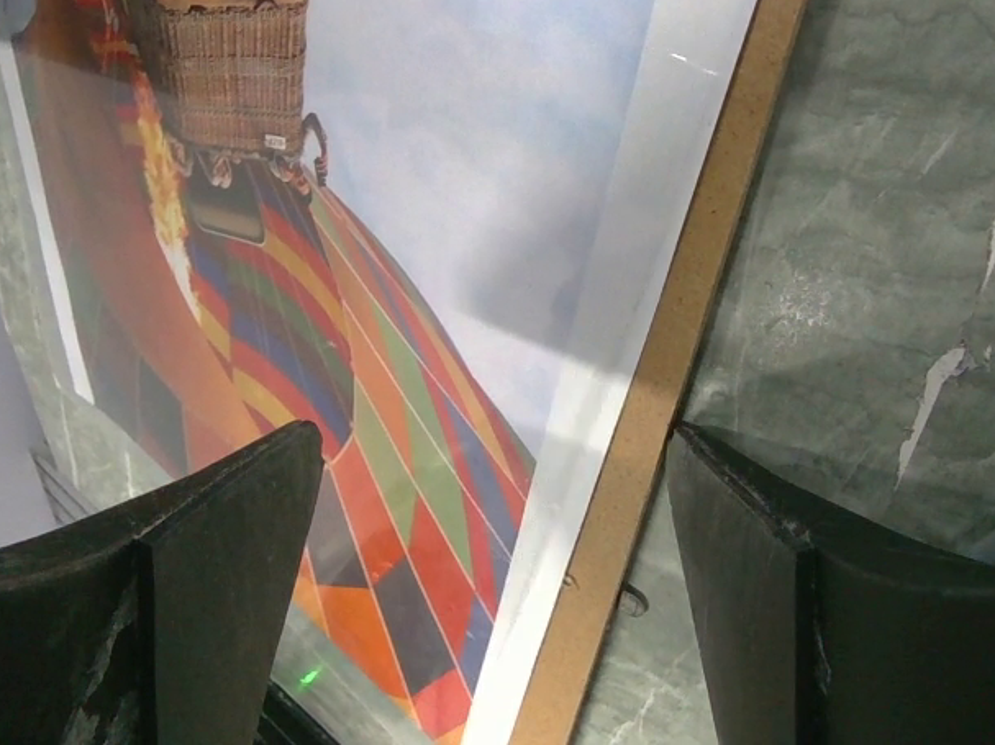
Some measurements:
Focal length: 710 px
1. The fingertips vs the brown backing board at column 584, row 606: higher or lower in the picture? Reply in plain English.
The fingertips are higher in the picture.
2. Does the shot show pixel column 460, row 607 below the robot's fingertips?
Yes.
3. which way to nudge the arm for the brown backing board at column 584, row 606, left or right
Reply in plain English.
Relative to my fingers, the brown backing board at column 584, row 606 is on my right.
